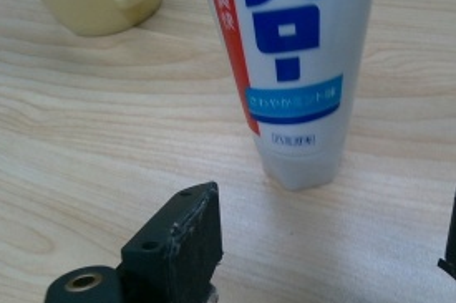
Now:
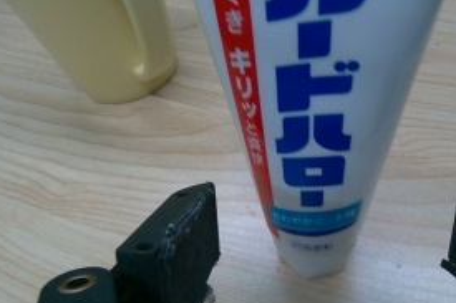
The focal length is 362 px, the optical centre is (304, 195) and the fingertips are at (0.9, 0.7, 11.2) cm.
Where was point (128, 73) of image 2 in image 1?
[109, 2]
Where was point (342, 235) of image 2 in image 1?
[325, 128]
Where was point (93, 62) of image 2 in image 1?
out of view
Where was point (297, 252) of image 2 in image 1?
[280, 151]
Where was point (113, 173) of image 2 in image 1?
[95, 99]
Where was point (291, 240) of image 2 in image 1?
[271, 134]
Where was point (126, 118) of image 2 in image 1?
[109, 49]
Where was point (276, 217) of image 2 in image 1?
[253, 104]
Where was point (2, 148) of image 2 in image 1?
out of view
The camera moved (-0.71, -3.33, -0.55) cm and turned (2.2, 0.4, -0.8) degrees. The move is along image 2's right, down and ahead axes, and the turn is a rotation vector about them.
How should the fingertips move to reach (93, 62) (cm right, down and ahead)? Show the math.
Match in image 1: out of view, so can't triangulate
Estimated depth ≈ 20.3 cm
Right of the camera ≈ -12.0 cm
Down from the camera ≈ -7.6 cm
Offset = (right, down, depth) − fingertips = (-12.0, -7.6, 20.3) − (0.9, 0.7, 11.2) = (-12.9, -8.3, 9.1) cm
Would closing now pinch that exact spot? no
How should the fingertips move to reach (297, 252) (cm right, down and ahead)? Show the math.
Match in image 1: (280, 151)
Lens distortion: small
Without the rotation = (280, 151) rotated by (-2.2, -0.4, 0.8) degrees = (278, 165)
Parallax in y = 165 − 252 = -87 px
Pixels from centre = 165 − 195 = -30 px
Depth = (focal length × move down − pixels from centre × move ahead) ÷ parallax = (362 × (-3.33) − (-30) × (-0.55)) ÷ (-87) = (-1205.46 − 16.5) ÷ (-87) = -1221.96 ÷ (-87) = 14.0 cm
Right of the camera = (x − centre x) × depth ÷ focal length = (297 − 304) × 14.0 ÷ 362 = -0.3 cm
Down from the camera = (y − centre y) × depth ÷ focal length = (252 − 195) × 14.0 ÷ 362 = 2.2 cm
Offset = (right, down, depth) − fingertips = (-0.3, 2.2, 14.0) − (0.9, 0.7, 11.2) = (-1.2, 1.5, 2.8) cm
Would closing now pinch that exact spot? no
